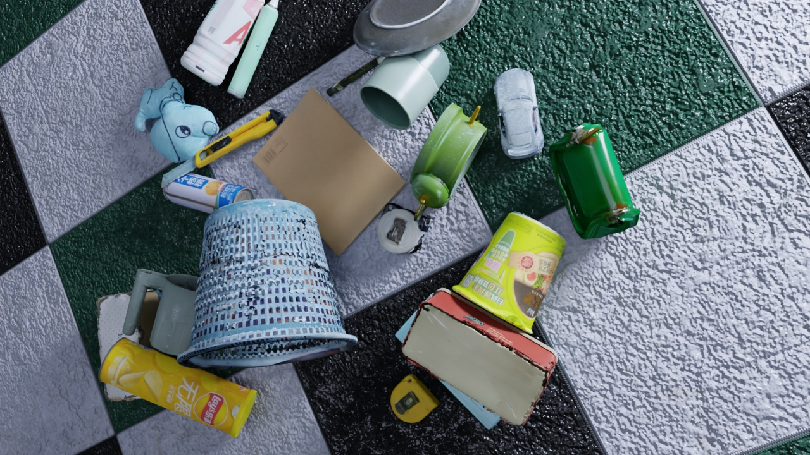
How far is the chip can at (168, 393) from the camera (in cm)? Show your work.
Opposite edges: (105, 356), (248, 415)
Physical size across the line of sight ≈ 22.5 cm
Size in the image = √((248 − 105)² + (415 − 356)²) = 155 px
Focal length ≈ 580 px
Depth = focal length × physical size / size in the image = 580 × 22.5 / 155 = 84.2 cm
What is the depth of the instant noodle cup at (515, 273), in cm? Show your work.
Opposite edges: (542, 223), (491, 313)
Physical size across the line of sight ≈ 12.8 cm
Size in the image = √((542 − 491)² + (313 − 223)²) = 103 px
Depth = focal length × physical size / size in the image = 580 × 12.8 / 103 = 72.1 cm
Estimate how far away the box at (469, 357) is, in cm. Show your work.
Opposite edges: (413, 318), (543, 392)
Physical size across the line of sight ≈ 17.5 cm
Size in the image = √((543 − 413)² + (392 − 318)²) = 150 px
Depth = focal length × physical size / size in the image = 580 × 17.5 / 150 = 67.7 cm
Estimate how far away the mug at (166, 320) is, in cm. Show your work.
Opposite edges: (176, 273), (165, 354)
Physical size across the line of sight ≈ 12.2 cm
Size in the image = √((176 − 165)² + (354 − 273)²) = 82 px
Depth = focal length × physical size / size in the image = 580 × 12.2 / 82 = 86.3 cm
